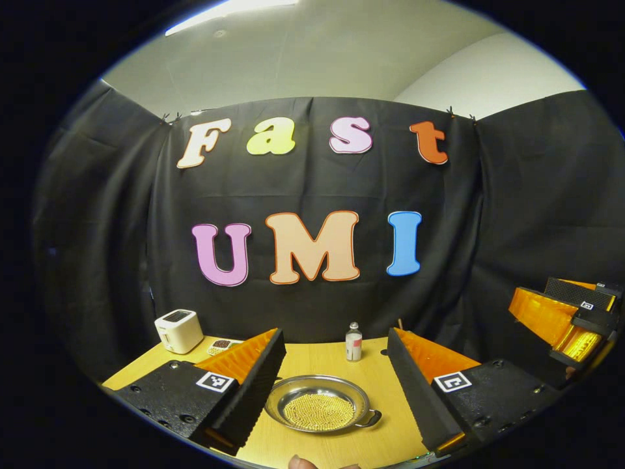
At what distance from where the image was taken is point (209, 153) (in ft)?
2.848

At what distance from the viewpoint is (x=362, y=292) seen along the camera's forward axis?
78.9 cm

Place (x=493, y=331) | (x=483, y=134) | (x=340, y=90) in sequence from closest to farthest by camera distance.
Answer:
1. (x=493, y=331)
2. (x=483, y=134)
3. (x=340, y=90)

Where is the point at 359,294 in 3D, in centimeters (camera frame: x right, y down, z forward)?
(18.3, 27.6, 79.0)

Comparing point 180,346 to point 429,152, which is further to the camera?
point 429,152

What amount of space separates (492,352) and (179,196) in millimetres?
1678

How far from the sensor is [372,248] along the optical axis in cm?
78.5

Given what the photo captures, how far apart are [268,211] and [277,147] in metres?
0.326

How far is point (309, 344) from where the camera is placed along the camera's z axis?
31.51 inches

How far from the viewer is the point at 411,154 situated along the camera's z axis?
0.770m

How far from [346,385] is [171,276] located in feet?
2.985

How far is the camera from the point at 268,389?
0.300 feet

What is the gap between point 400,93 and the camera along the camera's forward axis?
164.4 cm

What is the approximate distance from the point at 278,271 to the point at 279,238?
5.89 inches

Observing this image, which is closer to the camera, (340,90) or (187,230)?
(187,230)

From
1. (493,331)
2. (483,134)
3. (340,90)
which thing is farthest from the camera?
(340,90)

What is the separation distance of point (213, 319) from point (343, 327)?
1.962 feet

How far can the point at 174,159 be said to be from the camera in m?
0.881

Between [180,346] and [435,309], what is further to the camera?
[435,309]

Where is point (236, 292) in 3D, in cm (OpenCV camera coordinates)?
(-33.6, 28.1, 82.7)

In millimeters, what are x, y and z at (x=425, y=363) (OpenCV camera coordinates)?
(61, 84, 83)

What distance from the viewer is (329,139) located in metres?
0.814

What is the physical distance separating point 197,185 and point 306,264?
0.663 m
